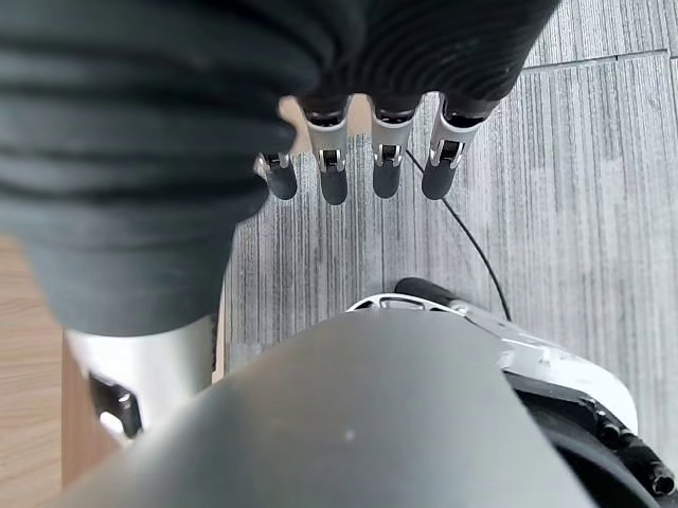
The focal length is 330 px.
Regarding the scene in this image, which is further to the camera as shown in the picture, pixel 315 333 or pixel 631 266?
pixel 631 266

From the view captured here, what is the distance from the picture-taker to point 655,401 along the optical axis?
0.525m

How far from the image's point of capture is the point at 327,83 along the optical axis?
84 millimetres

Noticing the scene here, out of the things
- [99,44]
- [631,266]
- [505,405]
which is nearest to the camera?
[99,44]

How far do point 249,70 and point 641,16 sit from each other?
83.3cm

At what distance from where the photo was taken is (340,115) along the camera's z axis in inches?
5.19

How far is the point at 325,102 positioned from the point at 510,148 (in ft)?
1.929

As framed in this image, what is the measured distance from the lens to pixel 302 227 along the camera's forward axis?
2.165 feet

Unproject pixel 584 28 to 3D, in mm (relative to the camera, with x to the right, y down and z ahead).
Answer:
(443, -412, 563)

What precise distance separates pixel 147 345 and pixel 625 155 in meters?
0.739

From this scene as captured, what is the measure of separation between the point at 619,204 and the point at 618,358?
24.8 cm

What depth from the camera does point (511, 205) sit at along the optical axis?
0.580m

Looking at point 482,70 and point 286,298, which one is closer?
point 482,70

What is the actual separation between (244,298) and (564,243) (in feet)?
1.919

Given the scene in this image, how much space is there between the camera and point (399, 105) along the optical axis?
0.412 feet

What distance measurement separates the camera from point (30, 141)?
0.130 ft

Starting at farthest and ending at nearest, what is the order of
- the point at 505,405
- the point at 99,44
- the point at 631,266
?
the point at 631,266 → the point at 505,405 → the point at 99,44

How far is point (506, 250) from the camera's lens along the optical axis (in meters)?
0.580

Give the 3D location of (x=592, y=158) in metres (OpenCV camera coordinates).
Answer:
(0.445, -0.186, 0.555)

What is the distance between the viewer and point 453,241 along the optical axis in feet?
1.968

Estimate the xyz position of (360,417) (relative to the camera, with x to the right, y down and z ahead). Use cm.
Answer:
(0.9, 3.7, 8.4)

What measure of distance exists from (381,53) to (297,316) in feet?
2.009

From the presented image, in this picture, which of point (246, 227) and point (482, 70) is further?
point (246, 227)
